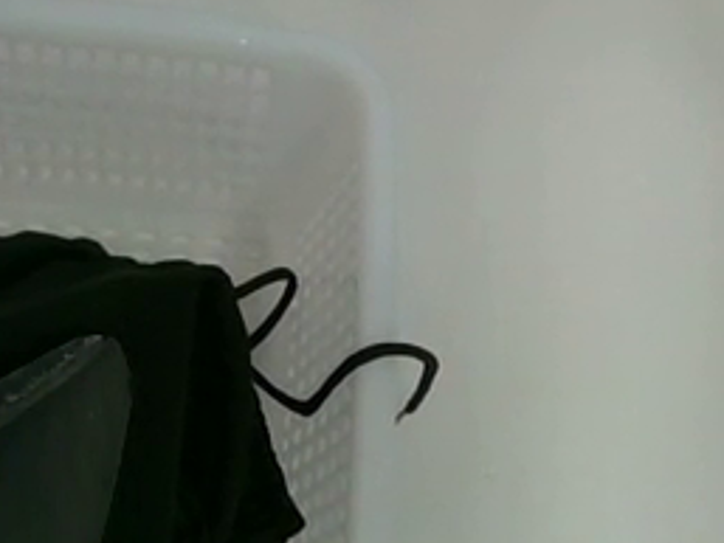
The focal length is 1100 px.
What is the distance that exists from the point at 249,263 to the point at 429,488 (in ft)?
0.43

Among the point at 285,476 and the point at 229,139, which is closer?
the point at 285,476

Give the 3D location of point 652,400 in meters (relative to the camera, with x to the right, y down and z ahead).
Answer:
(0.133, 0.059, 0.501)

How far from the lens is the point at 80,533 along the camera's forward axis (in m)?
0.14

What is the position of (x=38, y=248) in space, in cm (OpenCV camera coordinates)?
(-12.1, -0.9, 42.0)

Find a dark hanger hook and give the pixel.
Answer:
(350, 369)

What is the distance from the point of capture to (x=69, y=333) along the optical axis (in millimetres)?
317

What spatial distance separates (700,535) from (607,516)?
4.2 cm

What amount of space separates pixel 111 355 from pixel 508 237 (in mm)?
396

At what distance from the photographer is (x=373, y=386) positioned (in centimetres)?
38.1

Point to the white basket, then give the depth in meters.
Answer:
(333,122), 0.444 meters

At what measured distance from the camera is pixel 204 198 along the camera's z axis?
501 millimetres

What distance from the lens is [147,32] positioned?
17.05 inches

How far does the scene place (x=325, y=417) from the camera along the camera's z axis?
407 mm

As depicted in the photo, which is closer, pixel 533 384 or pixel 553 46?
pixel 533 384

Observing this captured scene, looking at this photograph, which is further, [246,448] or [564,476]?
[564,476]

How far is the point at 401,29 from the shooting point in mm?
575

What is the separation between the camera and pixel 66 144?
1.573 ft

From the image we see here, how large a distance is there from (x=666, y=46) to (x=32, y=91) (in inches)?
13.09
